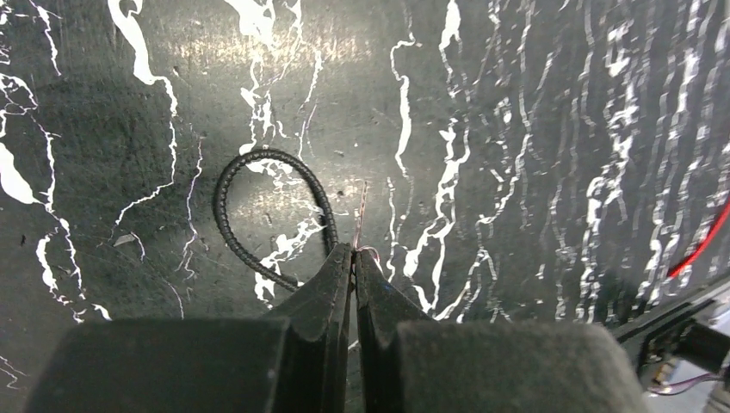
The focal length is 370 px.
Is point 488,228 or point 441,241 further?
point 488,228

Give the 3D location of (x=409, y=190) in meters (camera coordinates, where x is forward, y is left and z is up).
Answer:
(0.255, -0.035, 0.013)

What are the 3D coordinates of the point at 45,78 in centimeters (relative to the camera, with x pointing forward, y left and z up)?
(15.2, 12.9, 5.4)

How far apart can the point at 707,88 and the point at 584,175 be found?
0.210m

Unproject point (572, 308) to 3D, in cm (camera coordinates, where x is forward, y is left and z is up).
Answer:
(40.2, -23.3, -10.7)

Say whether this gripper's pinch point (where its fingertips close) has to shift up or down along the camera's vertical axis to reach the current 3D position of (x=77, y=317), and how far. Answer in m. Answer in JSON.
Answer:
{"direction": "down", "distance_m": 0.035}

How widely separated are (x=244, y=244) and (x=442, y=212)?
143 mm

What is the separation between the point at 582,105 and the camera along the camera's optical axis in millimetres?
316

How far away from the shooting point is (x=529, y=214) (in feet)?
1.061

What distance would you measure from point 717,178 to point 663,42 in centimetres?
26.1

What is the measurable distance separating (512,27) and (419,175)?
4.86 inches

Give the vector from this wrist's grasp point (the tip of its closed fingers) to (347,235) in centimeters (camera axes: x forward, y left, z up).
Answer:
(9.2, 0.5, 0.1)

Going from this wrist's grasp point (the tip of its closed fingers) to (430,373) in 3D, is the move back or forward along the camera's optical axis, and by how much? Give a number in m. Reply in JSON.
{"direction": "back", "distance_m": 0.118}

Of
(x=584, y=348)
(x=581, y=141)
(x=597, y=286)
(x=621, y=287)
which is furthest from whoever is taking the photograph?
(x=621, y=287)

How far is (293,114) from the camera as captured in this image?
204 mm

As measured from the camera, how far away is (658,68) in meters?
0.353

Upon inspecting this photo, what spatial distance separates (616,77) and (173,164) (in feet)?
1.196

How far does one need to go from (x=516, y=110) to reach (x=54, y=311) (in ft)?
1.024

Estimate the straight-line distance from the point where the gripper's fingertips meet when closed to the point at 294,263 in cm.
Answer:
8.9

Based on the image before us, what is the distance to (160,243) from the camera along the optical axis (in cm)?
19.0

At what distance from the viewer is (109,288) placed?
0.608ft

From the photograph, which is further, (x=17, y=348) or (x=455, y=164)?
(x=455, y=164)

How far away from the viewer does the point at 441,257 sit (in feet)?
0.941

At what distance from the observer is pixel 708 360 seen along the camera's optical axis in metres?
0.520

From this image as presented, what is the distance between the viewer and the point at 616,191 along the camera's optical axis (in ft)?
1.243

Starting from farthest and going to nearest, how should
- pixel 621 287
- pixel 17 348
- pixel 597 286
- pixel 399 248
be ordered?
pixel 621 287, pixel 597 286, pixel 399 248, pixel 17 348

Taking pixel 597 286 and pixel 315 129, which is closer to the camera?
pixel 315 129
